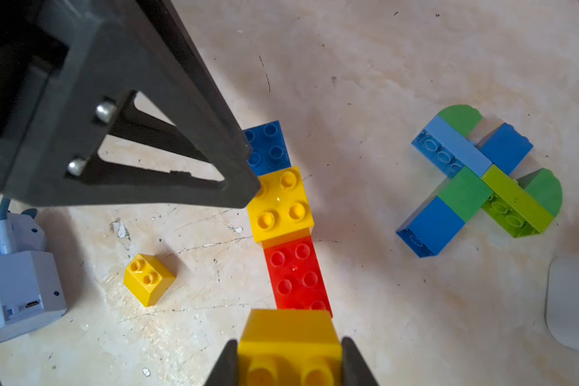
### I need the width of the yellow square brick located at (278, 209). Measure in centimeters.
3.1 centimeters.

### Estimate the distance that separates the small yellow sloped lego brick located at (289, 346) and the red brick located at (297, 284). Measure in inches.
3.3 inches.

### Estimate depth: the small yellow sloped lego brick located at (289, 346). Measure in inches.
3.3 inches.

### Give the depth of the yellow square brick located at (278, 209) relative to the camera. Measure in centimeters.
14.3 centimeters.

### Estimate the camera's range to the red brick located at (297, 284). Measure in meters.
0.167 meters.

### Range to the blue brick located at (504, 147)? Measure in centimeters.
25.5 centimeters.

